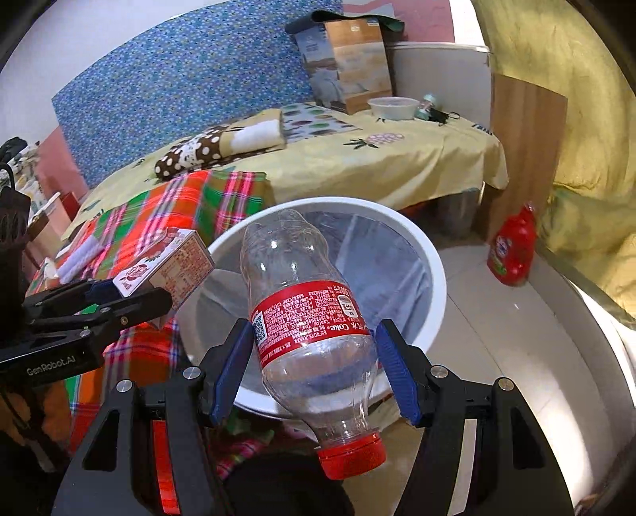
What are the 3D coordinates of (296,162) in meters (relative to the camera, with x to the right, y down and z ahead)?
(-0.038, -0.263, 0.597)

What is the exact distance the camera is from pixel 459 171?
602 mm

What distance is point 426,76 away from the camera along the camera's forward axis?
0.760 metres

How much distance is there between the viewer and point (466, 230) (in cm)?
86.3

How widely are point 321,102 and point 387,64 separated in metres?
0.447

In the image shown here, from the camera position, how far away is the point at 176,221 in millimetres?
328

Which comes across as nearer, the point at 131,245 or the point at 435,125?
the point at 131,245

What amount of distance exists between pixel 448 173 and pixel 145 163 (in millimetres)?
1416

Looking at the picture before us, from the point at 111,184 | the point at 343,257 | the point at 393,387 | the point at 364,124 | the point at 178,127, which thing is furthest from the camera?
the point at 178,127

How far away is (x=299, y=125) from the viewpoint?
0.931 meters

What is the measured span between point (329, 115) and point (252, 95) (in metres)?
0.526

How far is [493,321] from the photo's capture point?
625mm

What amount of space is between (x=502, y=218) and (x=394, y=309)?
811mm

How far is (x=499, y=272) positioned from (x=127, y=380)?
99.3 cm

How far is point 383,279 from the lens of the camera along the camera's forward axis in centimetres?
28.1

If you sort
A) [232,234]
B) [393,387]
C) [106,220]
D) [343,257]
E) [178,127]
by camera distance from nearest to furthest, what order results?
[393,387] → [232,234] → [343,257] → [106,220] → [178,127]

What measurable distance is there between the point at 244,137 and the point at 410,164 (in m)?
0.503

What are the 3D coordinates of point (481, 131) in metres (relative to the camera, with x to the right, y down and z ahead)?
(0.592, -0.460, 0.603)

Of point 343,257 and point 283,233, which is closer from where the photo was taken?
point 283,233

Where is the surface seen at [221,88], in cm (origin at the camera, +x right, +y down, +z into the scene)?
(-51.5, -100.6, 106.6)

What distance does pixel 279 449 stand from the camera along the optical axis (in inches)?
7.51

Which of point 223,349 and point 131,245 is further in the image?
point 131,245

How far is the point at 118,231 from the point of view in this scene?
350mm
